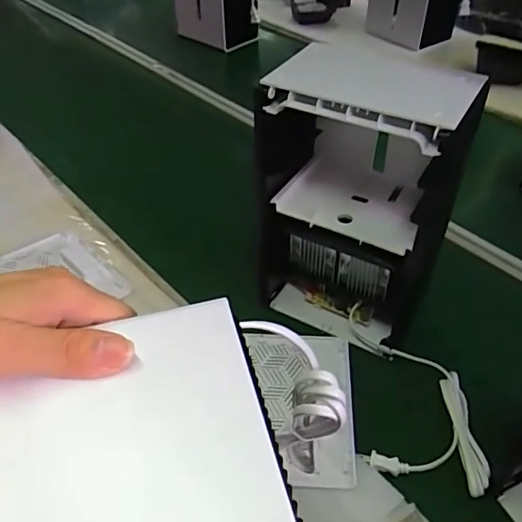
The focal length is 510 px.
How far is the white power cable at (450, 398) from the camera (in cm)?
63.2
